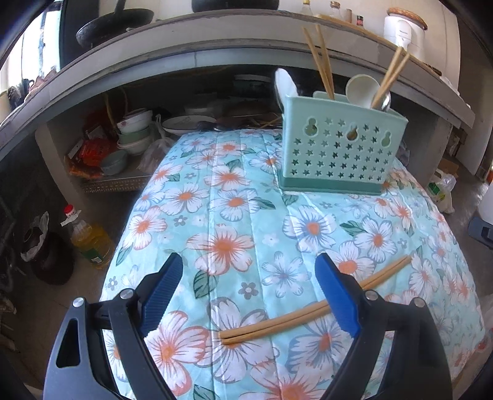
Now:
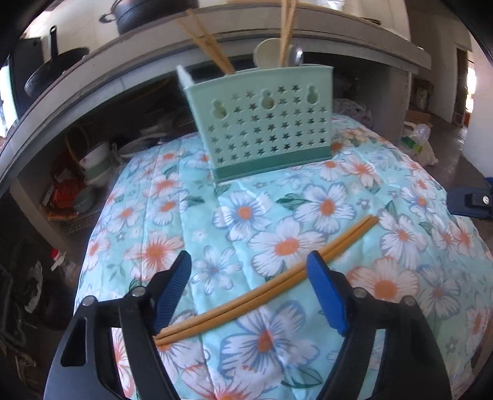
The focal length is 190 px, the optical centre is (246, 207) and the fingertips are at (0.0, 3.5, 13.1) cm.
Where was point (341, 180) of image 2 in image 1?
[389, 219]
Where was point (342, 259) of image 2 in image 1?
[383, 285]
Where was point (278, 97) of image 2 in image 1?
[361, 133]
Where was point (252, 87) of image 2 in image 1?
[345, 117]
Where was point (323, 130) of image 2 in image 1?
[383, 170]
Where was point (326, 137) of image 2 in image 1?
[382, 176]
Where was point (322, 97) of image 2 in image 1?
[392, 143]
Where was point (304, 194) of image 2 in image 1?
[363, 225]
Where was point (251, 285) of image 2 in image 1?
[318, 294]
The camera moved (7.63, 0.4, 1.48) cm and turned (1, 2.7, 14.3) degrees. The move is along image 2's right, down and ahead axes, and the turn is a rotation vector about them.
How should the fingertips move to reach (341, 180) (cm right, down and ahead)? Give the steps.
In image 1: (389, 219)
Lens distortion: too large to triangulate
Depth by eye ~ 20.7 cm
Right of the camera ~ 11.4 cm
Down from the camera ~ -3.3 cm
From the fingertips = (right, down, depth) - fingertips = (11.4, -3.3, 20.7) - (0.0, 3.5, 13.1) = (11.4, -6.8, 7.6) cm
Is that point where the fingertips would close? no
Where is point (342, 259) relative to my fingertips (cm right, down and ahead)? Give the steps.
In image 1: (383, 285)
Lens distortion: too large to triangulate
Depth by eye ~ 14.7 cm
Right of the camera ~ 8.4 cm
Down from the camera ~ 4.6 cm
From the fingertips = (right, down, depth) - fingertips = (8.4, 4.6, 14.7) - (0.0, 3.5, 13.1) = (8.4, 1.1, 1.6) cm
Is that point where the fingertips would close? no
